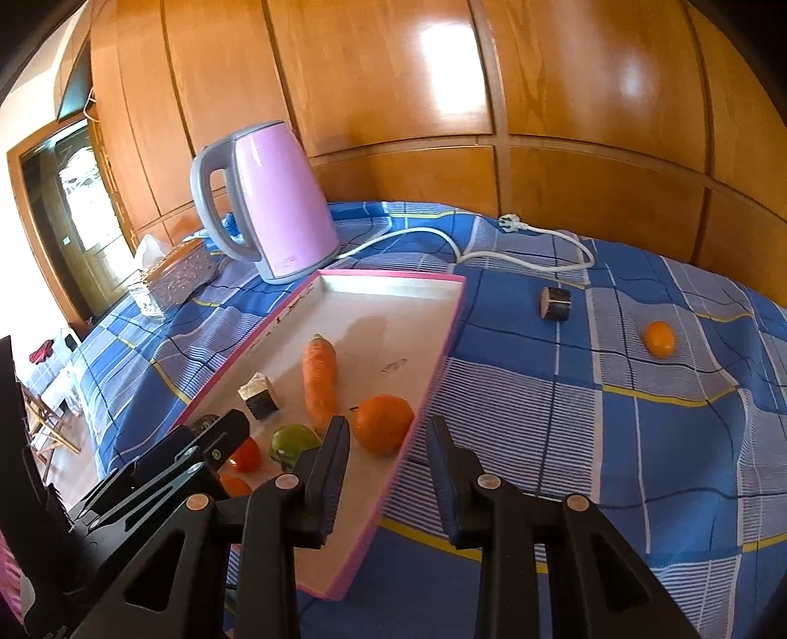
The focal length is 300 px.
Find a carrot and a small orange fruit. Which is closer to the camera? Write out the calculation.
Carrot: at (320, 371), depth ~ 23.3 cm
Small orange fruit: at (383, 418), depth ~ 18.1 cm
Depths: 18.1 < 23.3
Closer to the camera: small orange fruit
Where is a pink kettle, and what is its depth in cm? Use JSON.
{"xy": [277, 200], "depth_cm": 35.6}
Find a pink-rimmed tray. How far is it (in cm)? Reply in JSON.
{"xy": [386, 322], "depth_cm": 30.7}
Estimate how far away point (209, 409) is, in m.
0.24
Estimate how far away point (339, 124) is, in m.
0.44
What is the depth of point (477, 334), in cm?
27.8
